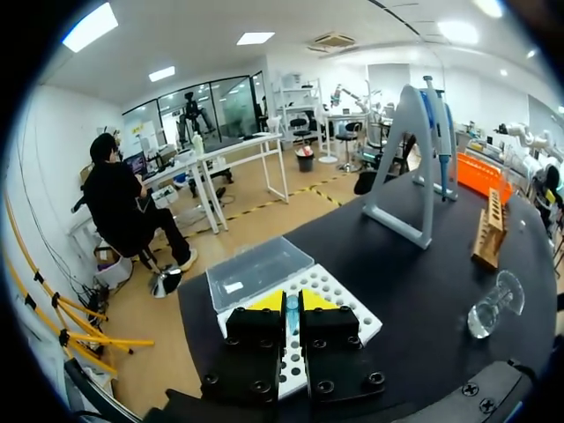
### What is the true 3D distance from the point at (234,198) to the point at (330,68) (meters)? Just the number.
4.93

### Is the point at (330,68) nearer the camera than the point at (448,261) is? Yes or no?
No

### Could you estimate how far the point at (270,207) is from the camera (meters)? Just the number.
2.01

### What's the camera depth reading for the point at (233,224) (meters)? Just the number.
1.84

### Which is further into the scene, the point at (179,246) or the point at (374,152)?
point at (374,152)

